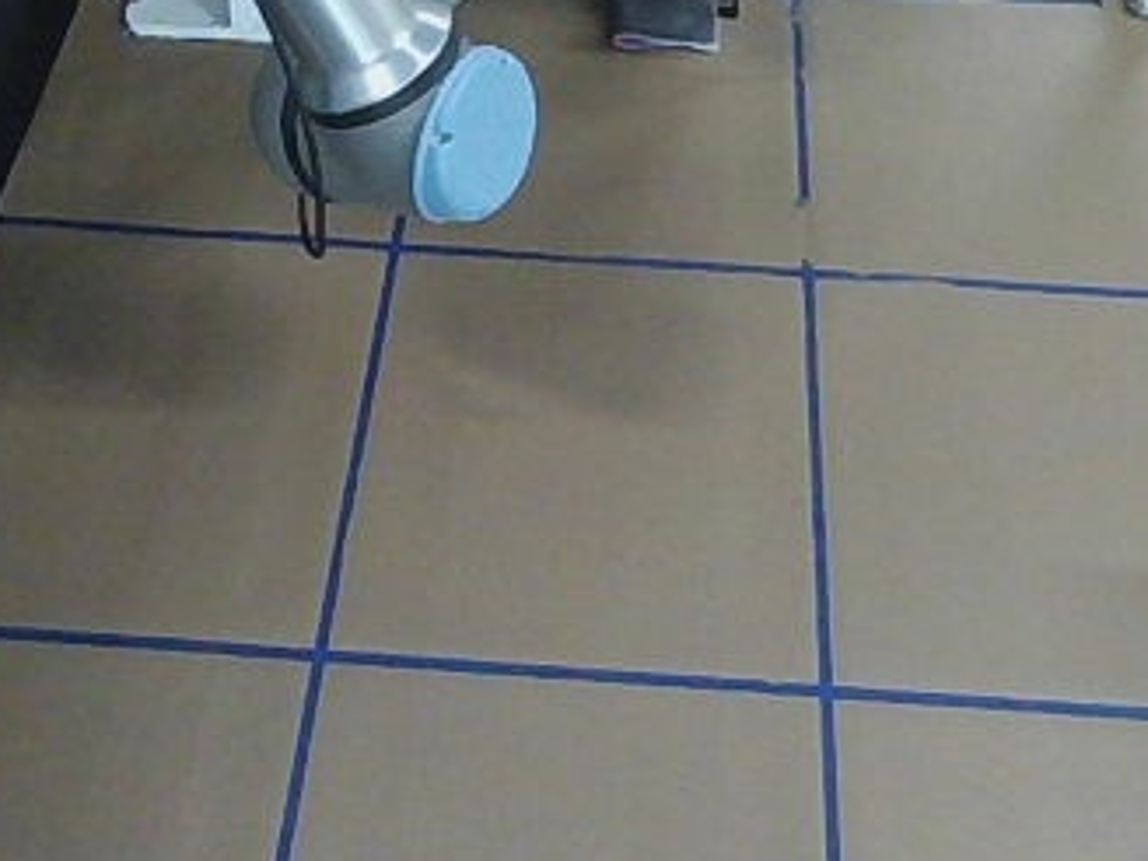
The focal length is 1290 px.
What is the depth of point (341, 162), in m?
0.862
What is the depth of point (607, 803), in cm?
95.8
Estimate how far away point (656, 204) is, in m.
1.288
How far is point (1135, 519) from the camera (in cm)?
109.1
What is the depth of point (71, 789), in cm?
96.5
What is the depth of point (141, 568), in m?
1.064
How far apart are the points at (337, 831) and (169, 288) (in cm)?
53.3
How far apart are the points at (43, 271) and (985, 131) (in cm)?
95.4
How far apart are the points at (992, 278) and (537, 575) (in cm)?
52.8
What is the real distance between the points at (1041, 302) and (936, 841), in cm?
50.9
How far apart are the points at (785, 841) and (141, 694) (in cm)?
50.2
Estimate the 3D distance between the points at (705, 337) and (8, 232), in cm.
68.4
